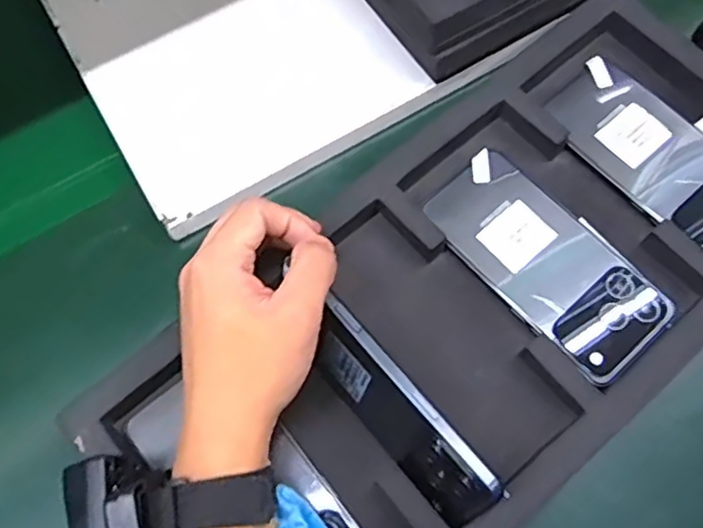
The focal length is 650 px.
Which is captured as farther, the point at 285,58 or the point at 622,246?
the point at 285,58

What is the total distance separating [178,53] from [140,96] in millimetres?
50

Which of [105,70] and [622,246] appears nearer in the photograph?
[622,246]

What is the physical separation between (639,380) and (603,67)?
0.762 ft

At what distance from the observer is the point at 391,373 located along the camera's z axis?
1.078 ft

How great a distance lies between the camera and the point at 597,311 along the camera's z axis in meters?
0.40

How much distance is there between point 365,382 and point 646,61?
328 mm

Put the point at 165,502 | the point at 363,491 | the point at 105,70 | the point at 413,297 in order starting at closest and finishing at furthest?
1. the point at 165,502
2. the point at 363,491
3. the point at 413,297
4. the point at 105,70

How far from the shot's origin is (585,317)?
402mm

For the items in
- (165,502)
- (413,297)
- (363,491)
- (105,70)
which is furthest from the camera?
(105,70)

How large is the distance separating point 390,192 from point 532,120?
0.12 metres

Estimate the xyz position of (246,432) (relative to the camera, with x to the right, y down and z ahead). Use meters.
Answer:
(-0.051, 0.081, 0.316)

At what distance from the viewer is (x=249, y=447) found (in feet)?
1.03

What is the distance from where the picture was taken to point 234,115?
48.3 centimetres

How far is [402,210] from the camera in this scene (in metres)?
0.42

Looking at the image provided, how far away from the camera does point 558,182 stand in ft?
1.46

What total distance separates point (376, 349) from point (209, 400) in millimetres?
87

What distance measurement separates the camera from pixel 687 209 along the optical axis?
425mm

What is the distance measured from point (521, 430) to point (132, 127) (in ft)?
1.09

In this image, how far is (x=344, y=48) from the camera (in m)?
0.49

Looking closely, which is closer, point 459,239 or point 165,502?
point 165,502

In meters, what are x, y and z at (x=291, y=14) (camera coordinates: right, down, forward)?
(-0.047, -0.196, 0.512)

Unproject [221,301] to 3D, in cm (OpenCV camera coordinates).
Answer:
(-6.4, 1.8, 32.2)
